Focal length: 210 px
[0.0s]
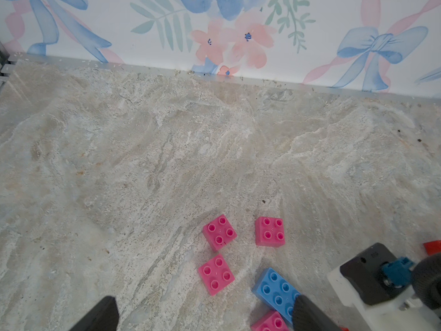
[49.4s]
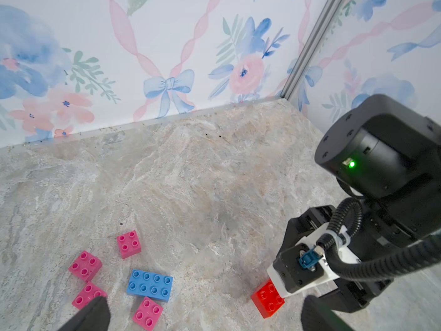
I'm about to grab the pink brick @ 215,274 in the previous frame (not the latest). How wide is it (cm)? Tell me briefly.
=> About 3.2cm, judging by the image.
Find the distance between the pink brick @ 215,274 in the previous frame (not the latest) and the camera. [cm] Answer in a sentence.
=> Its depth is about 23.9cm.
